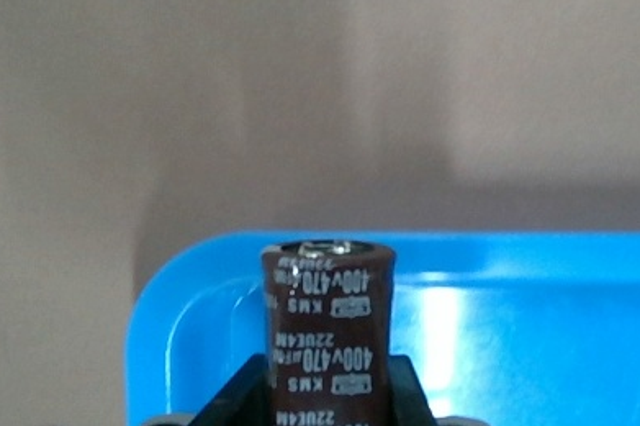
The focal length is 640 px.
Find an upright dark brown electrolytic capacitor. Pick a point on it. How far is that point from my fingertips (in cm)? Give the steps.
Where the fingertips would meet: pixel (327, 414), depth ≈ 16.4 cm
Upright dark brown electrolytic capacitor: pixel (326, 382), depth ≈ 11.8 cm
Ahead = object depth − fingertip depth = 11.8 − 16.4 = -4.6 cm
Right of the fingertips ≈ 0.3 cm
Down from the fingertips ≈ -2.3 cm
Straight-line distance = √(ahead² + right² + down²) = √((-4.6)² + 0.3² + (-2.3)²) = 5.2 cm
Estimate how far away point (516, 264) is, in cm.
17.3
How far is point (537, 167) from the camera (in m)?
0.204
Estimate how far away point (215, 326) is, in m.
0.199
